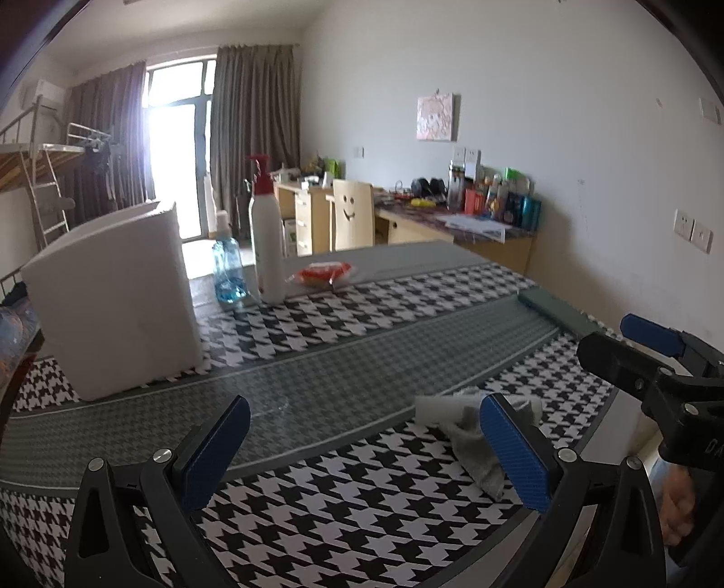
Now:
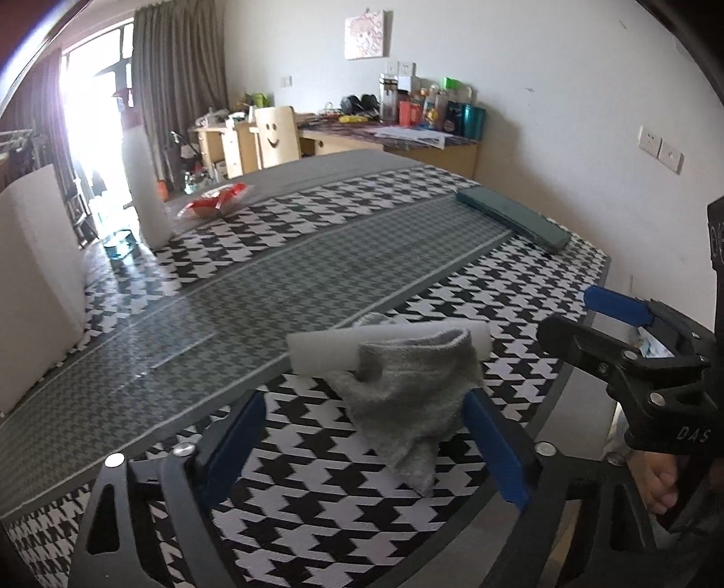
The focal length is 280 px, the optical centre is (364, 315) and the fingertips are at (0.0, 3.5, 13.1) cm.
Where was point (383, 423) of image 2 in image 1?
[474, 454]
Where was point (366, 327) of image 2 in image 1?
[466, 395]
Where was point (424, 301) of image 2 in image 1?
[496, 382]
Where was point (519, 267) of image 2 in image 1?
[562, 359]
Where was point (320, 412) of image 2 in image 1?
[432, 448]
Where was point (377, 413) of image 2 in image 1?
[472, 448]
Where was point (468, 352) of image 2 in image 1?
[529, 413]
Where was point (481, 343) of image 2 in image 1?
[537, 409]
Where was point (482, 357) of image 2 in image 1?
[536, 419]
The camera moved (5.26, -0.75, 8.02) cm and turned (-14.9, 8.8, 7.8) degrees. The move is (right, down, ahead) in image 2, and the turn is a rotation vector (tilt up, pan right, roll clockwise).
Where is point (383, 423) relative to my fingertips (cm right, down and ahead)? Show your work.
Same point in image 1: (474, 454)
Lens distortion: too large to triangulate
Depth by eye ≈ 11.6 cm
Right of the camera ≈ 0.8 cm
Down from the camera ≈ 4.8 cm
From the fingertips = (right, down, depth) - fingertips = (0.8, 4.8, 11.6) - (0.0, 3.5, 13.1) = (0.8, 1.3, -1.5) cm
Between the fingers? yes
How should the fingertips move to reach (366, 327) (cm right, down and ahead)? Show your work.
Same point in image 1: (466, 395)
Lens distortion: too large to triangulate
Depth by eye ≈ 14.0 cm
Right of the camera = (x - centre x) * depth / focal length = (366 - 364) * 14.0 / 280 = 0.1 cm
Down from the camera = (y - centre y) * depth / focal length = (327 - 315) * 14.0 / 280 = 0.6 cm
From the fingertips = (right, down, depth) - fingertips = (0.1, 0.6, 14.0) - (0.0, 3.5, 13.1) = (0.1, -2.9, 0.9) cm
Between the fingers? no
